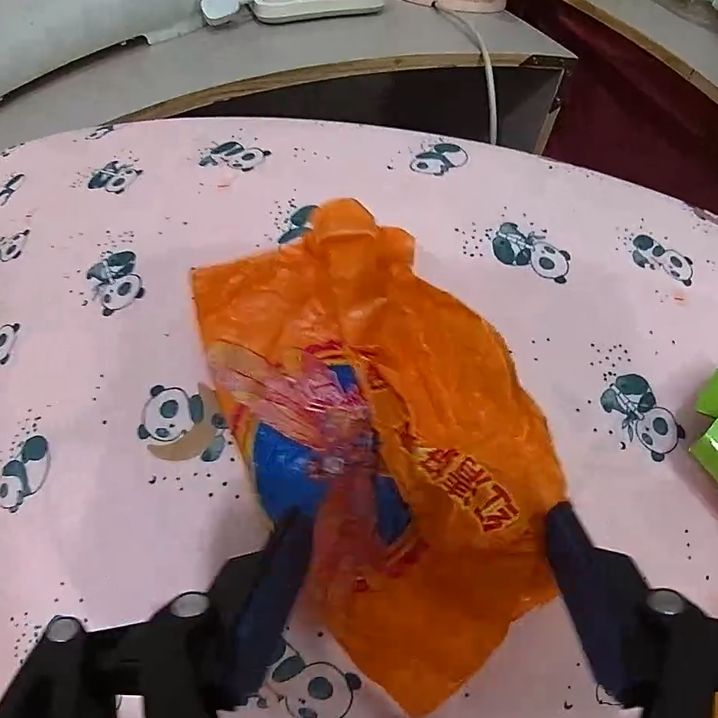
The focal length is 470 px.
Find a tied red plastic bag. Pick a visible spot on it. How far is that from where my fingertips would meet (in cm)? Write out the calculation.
Where the fingertips would meet: pixel (424, 509), depth: about 13.1 cm
Tied red plastic bag: pixel (375, 404), depth: about 12.1 cm
Forward = object depth - fingertip depth = 12.1 - 13.1 = -1.0 cm
Right of the fingertips: about -1.3 cm
Down from the fingertips: about -3.1 cm
Total distance = sqrt(forward^2 + right^2 + down^2) = sqrt((-1.0)^2 + (-1.3)^2 + (-3.1)^2) = 3.5 cm
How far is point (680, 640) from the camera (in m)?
0.063
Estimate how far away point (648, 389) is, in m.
0.167
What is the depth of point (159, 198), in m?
0.187
